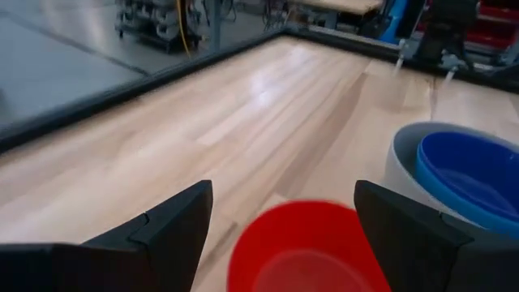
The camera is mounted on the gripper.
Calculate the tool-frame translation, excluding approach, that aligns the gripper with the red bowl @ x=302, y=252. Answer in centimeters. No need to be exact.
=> 2 to the right, then 9 down
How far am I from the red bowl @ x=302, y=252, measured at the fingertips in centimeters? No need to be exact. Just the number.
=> 12
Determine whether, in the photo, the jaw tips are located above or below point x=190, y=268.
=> above
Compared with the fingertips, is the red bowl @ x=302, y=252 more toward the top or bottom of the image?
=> bottom
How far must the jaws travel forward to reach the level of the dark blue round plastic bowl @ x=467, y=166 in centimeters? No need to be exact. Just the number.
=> 16
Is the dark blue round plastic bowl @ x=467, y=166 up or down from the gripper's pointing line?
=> down
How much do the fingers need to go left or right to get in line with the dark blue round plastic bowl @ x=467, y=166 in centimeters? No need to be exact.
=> 21 to the right
